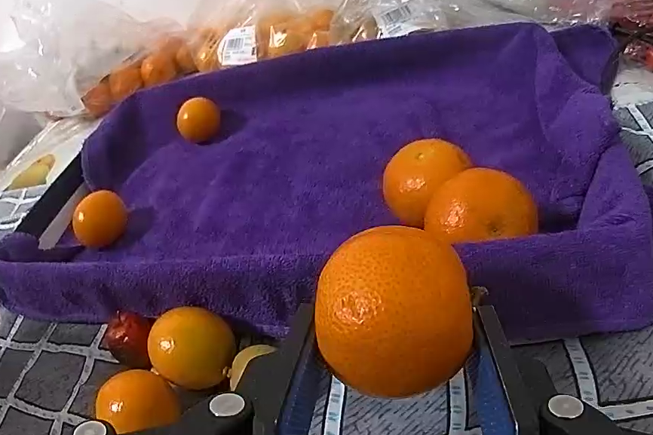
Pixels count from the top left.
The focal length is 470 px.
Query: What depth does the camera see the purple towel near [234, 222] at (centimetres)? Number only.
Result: 23.1
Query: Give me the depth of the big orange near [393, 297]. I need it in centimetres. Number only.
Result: 9.6
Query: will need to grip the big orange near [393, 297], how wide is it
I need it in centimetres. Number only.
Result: 3.5
